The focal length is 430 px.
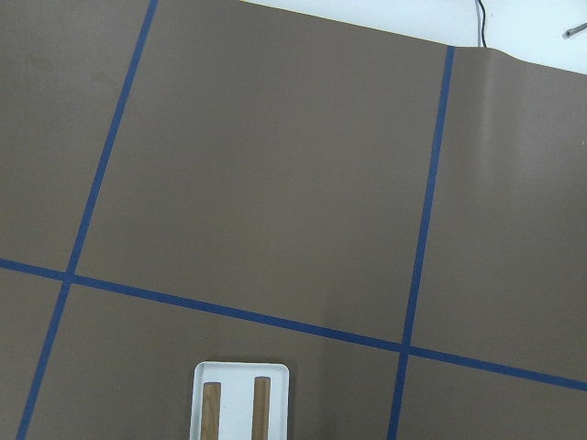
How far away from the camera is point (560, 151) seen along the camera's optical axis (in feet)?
1.80

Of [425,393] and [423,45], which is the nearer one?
[425,393]

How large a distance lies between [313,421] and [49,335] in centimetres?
31.7

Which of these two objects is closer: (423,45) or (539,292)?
(539,292)

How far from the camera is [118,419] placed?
474 mm

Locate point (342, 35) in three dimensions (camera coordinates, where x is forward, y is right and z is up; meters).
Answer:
(0.570, 0.065, 0.250)

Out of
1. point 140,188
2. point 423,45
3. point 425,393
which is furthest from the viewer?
point 423,45

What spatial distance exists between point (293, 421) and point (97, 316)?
25.4 cm

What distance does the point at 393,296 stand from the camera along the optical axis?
50.9 cm

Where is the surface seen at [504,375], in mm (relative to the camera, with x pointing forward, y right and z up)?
(496, 246, -178)

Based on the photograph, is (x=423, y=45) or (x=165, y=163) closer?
(x=165, y=163)

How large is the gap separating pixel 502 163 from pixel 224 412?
45.4 centimetres

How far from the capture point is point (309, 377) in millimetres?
489

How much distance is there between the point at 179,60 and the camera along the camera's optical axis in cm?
55.5

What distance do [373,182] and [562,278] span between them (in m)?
0.26

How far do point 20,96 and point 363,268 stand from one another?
0.48 m

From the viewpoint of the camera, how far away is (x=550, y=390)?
1.621ft

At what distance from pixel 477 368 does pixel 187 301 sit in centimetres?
34.7

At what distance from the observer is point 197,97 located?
0.55 metres

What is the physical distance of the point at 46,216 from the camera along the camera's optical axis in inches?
20.16

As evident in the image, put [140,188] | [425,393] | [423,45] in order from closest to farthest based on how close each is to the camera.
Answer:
[425,393], [140,188], [423,45]

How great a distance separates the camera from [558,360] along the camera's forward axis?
50.1 centimetres

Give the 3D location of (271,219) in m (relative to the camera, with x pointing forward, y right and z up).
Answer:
(0.521, -0.027, 0.004)
